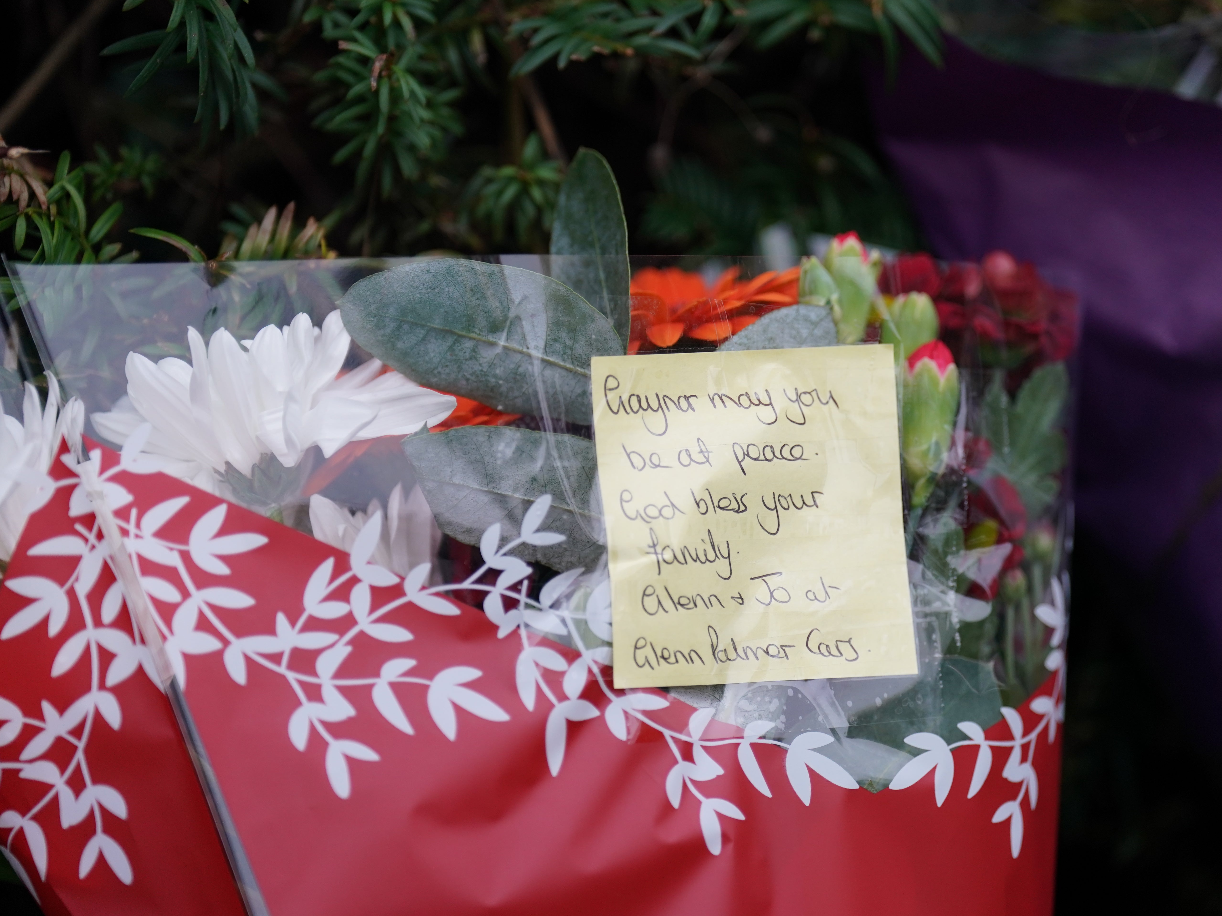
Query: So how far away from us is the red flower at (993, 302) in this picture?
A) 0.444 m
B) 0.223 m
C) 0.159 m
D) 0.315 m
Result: D
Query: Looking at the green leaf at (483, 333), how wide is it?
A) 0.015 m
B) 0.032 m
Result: B
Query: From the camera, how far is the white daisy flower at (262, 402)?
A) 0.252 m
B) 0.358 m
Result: A
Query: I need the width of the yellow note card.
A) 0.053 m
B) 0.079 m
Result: B
